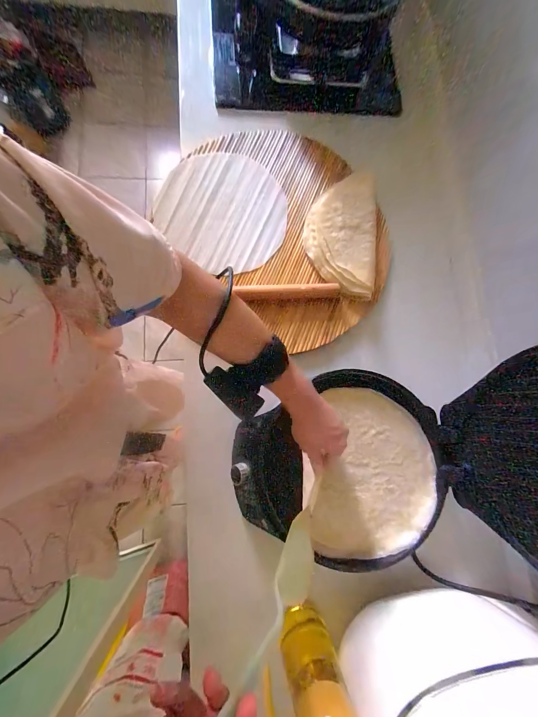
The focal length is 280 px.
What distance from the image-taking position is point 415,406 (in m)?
0.464

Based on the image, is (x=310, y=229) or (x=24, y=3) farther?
(x=24, y=3)

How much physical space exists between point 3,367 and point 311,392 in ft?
0.934

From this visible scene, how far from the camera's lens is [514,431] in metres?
0.394

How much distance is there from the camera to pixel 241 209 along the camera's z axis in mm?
550

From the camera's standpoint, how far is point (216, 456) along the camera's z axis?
26.97 inches

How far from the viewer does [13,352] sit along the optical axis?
0.178 meters

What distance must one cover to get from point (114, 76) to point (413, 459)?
1.756 metres

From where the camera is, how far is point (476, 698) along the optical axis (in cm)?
27.4

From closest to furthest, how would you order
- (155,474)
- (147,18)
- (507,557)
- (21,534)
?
1. (21,534)
2. (155,474)
3. (507,557)
4. (147,18)

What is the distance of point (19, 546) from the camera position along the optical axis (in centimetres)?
20.9

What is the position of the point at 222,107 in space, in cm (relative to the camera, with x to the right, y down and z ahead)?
(-9.7, -52.1, 58.9)

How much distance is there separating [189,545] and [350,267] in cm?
62.2

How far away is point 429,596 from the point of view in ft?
1.389

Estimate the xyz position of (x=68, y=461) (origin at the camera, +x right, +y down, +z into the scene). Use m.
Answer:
(-0.177, 0.091, 0.251)

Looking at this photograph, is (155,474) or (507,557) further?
(507,557)

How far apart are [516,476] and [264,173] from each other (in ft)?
2.156

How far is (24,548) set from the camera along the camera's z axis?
21.2 cm

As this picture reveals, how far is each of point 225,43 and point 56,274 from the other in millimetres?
690

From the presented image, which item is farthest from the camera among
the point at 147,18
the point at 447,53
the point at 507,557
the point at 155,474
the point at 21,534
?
the point at 147,18

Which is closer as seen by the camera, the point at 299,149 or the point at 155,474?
the point at 155,474

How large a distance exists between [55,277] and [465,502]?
0.568m

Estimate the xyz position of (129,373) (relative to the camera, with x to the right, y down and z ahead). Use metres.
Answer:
(-0.217, 0.023, 0.444)
